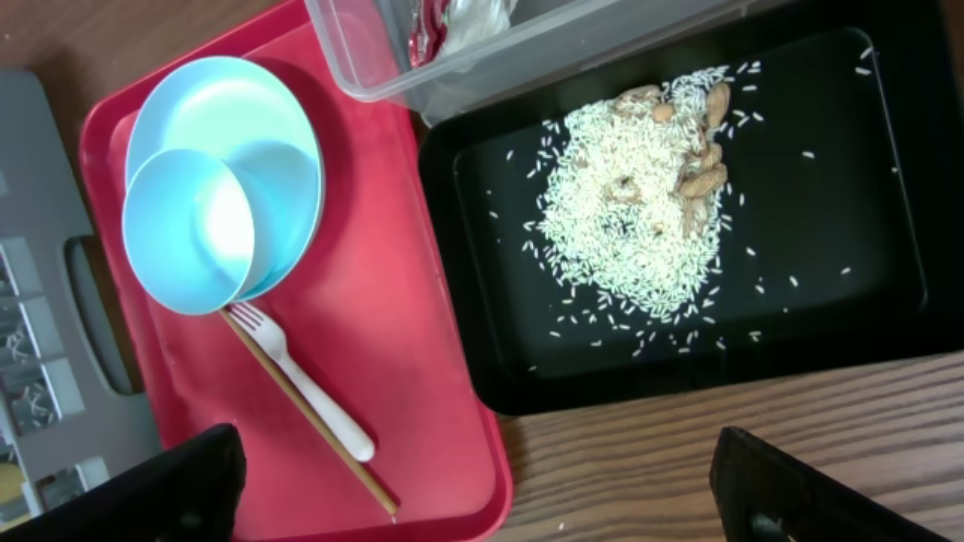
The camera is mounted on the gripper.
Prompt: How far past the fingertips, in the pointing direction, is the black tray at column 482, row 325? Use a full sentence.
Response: In the pointing direction, the distance still to close between the jaws and the black tray at column 482, row 325 is 21.3 cm.

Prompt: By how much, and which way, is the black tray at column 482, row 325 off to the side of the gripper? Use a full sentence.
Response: The TCP must translate sideways to align with the black tray at column 482, row 325, by 0.2 cm to the right.

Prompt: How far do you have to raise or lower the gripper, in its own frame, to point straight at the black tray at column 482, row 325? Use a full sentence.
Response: The TCP, moving up or down in the gripper frame to center on the black tray at column 482, row 325, needs to go 10.0 cm down.

